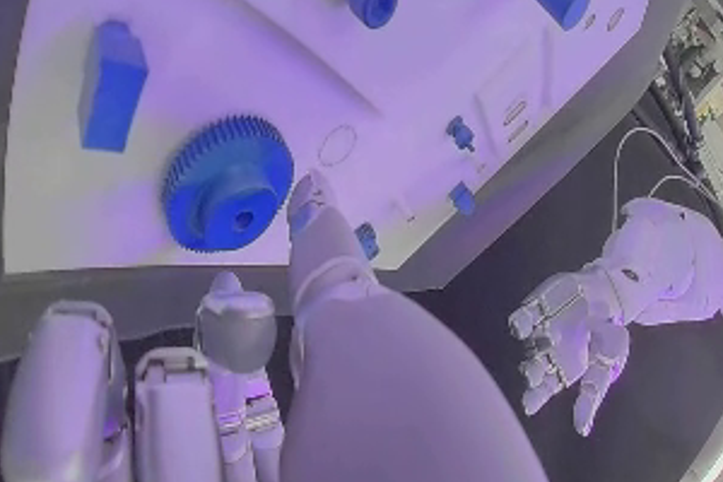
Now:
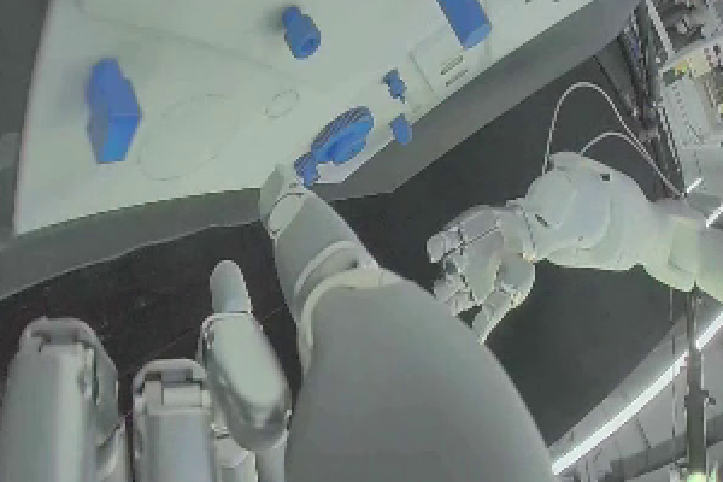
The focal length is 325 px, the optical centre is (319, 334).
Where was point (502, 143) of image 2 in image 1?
[556, 219]
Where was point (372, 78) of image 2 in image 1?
[437, 125]
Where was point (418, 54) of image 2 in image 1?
[483, 95]
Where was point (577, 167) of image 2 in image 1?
[656, 209]
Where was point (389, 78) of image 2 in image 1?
[454, 126]
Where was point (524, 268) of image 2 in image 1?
[617, 334]
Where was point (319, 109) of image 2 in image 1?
[380, 163]
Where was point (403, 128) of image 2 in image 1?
[465, 199]
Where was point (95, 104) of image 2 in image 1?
[92, 67]
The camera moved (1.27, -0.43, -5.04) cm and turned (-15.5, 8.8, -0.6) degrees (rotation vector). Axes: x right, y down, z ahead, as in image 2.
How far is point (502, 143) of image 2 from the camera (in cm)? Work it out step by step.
Match in image 1: (556, 219)
Lens distortion: too large to triangulate
Estimated depth: about 65.7 cm
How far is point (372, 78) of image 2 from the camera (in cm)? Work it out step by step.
Match in image 1: (437, 125)
Lens distortion: too large to triangulate
Estimated depth: about 21.4 cm
